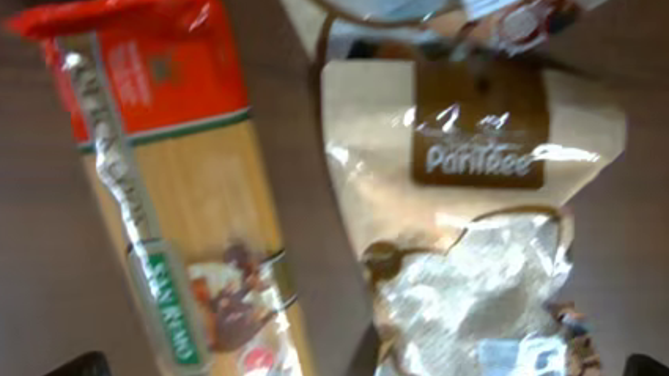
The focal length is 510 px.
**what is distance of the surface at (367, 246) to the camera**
around 11.4 in

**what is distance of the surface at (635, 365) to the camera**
around 3.4 in

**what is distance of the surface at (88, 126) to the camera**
around 9.5 in

